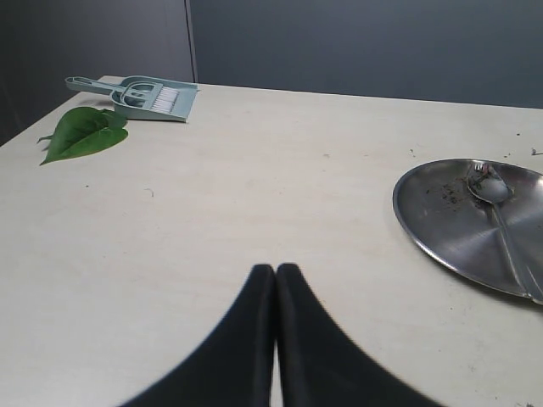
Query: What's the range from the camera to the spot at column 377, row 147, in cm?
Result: Approx. 54.1 cm.
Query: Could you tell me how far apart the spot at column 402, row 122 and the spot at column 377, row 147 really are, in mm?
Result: Approx. 88 mm.
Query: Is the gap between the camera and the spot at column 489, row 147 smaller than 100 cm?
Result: Yes.
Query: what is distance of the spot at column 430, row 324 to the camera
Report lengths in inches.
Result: Approx. 12.4 in.
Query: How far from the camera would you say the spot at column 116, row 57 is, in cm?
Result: Approx. 112.2 cm.
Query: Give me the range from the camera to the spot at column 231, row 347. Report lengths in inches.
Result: Approx. 3.0 in.
